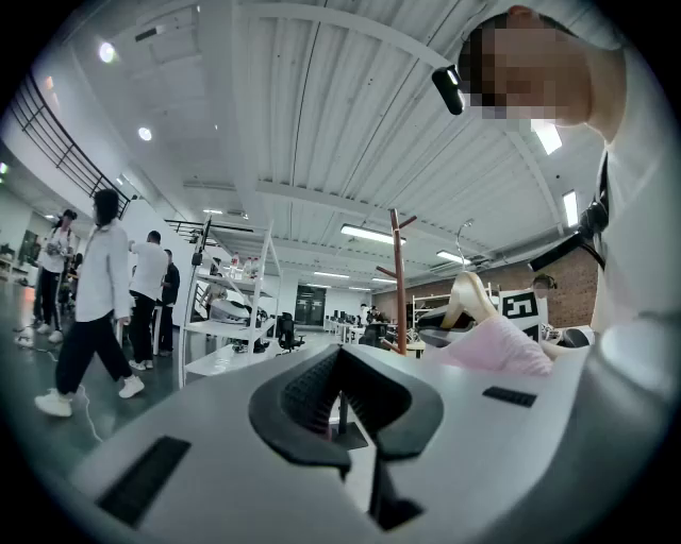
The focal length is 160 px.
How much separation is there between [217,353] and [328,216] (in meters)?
2.639

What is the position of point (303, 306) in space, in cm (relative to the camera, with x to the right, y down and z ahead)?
(-114.2, 111.4, 486.0)

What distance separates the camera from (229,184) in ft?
8.325

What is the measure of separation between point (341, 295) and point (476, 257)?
3.994 m

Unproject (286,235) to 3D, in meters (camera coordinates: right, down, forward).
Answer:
(-1.266, -0.841, 3.632)

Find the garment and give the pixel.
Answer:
(492, 345)

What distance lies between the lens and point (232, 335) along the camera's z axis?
1048 mm

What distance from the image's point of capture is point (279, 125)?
1191 millimetres

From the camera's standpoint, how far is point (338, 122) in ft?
3.893

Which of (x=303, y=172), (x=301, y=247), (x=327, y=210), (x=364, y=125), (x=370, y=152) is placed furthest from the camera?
(x=301, y=247)

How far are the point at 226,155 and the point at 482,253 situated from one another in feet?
16.781

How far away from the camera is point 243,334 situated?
1142 millimetres

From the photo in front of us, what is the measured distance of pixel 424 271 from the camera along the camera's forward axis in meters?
4.133

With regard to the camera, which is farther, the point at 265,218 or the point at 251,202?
the point at 265,218

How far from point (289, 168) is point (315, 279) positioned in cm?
356.7

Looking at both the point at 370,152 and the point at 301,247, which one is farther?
the point at 301,247

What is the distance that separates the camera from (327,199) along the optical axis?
219.2 centimetres

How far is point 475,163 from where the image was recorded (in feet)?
4.376
